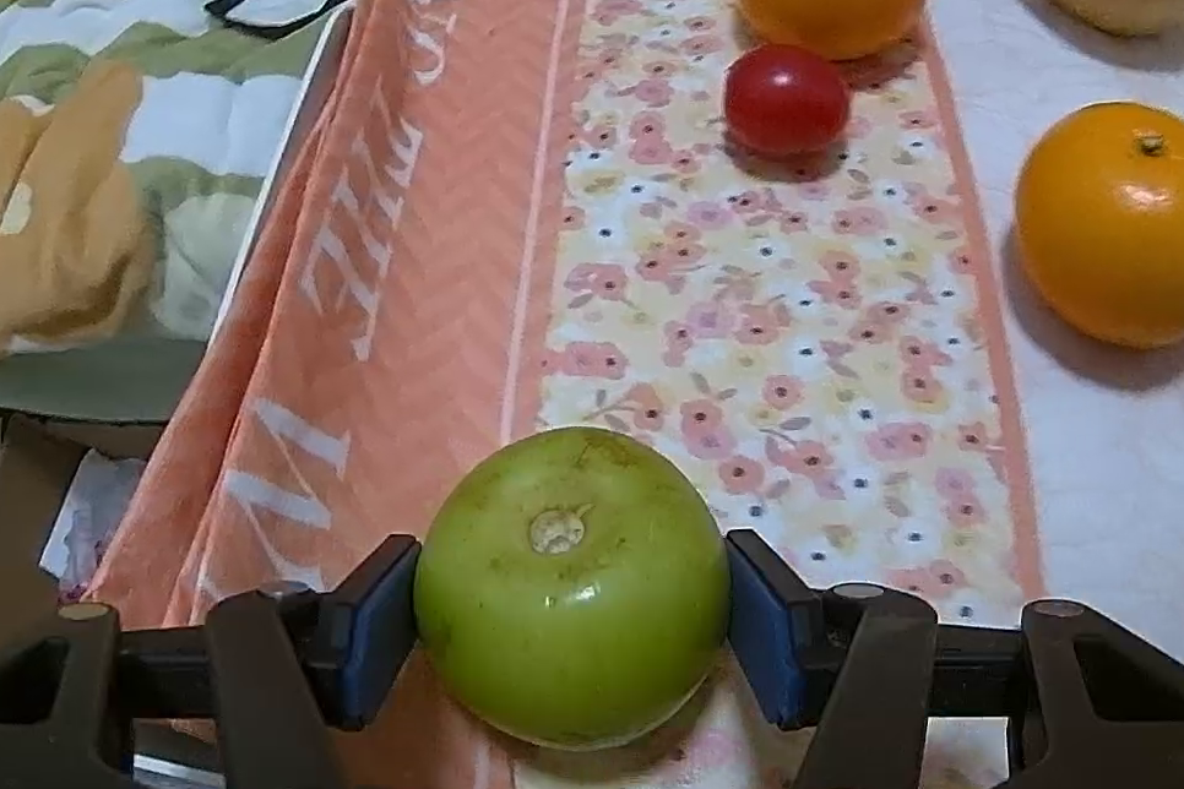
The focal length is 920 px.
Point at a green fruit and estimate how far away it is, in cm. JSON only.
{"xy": [574, 567], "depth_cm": 12.6}
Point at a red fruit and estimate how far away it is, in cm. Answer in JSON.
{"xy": [786, 103], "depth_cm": 21.8}
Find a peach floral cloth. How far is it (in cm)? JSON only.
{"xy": [792, 330], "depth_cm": 20.8}
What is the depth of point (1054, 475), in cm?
18.1
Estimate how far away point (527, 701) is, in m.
0.125
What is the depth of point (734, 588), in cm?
13.6
